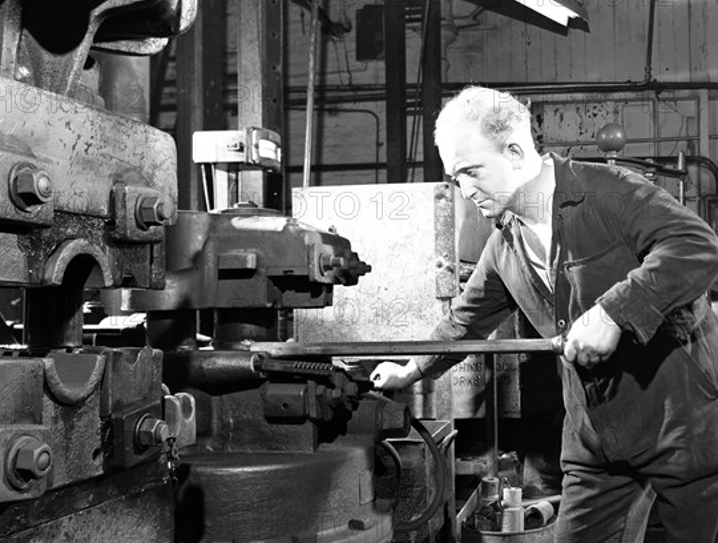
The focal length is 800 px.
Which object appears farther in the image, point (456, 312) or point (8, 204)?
point (456, 312)

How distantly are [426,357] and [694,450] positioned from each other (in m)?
0.57

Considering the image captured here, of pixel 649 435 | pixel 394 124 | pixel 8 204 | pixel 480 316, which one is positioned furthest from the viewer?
pixel 394 124

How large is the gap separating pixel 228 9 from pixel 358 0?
38.7 inches

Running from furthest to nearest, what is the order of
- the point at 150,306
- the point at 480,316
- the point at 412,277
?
the point at 412,277 → the point at 480,316 → the point at 150,306

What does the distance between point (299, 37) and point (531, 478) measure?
3826mm

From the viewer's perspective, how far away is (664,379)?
1.58m

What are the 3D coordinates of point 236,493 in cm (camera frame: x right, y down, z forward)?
(-18, 33, 119)

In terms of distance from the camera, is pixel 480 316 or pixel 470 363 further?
pixel 470 363

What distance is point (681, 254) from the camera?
1446 millimetres

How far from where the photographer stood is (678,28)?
3.98 meters

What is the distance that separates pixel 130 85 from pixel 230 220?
1333 mm

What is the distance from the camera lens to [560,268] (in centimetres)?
165

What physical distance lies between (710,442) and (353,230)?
1.10 meters

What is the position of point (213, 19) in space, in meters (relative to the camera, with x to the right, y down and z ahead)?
(-0.77, -1.33, 4.26)

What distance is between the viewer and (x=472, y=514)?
2.28m

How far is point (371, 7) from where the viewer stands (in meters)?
5.59

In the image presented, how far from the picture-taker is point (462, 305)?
1888mm

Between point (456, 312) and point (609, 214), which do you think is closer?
point (609, 214)

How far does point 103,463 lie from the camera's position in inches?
34.4

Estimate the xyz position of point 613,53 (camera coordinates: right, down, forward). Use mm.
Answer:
(1231, -1051, 3901)

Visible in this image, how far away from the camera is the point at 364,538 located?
1279mm

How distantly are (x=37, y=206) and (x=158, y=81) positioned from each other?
511 cm
